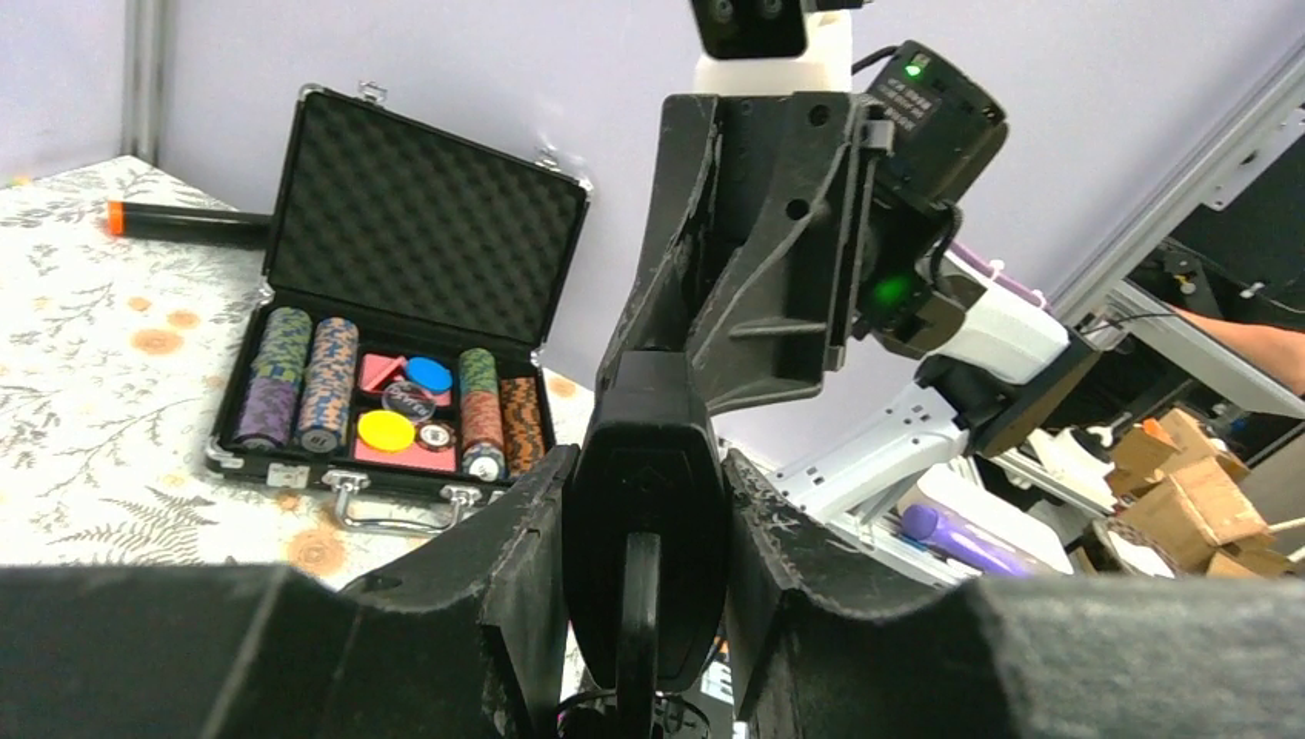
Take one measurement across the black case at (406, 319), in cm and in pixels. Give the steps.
Physical span ~ 28.9 cm
Opposite edges: (264, 282), (537, 354)
Apparent span = sqrt((537 - 264)**2 + (354 - 282)**2) = 282 px
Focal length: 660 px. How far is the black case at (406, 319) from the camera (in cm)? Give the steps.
Distance = focal length * physical span / apparent span = 660 * 28.9 / 282 = 67.6 cm
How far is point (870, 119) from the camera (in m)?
0.226
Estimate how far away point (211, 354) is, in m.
0.616
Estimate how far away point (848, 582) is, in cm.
7.4
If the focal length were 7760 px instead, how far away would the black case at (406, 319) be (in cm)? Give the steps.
Distance = focal length * physical span / apparent span = 7760 * 28.9 / 282 = 795.3 cm
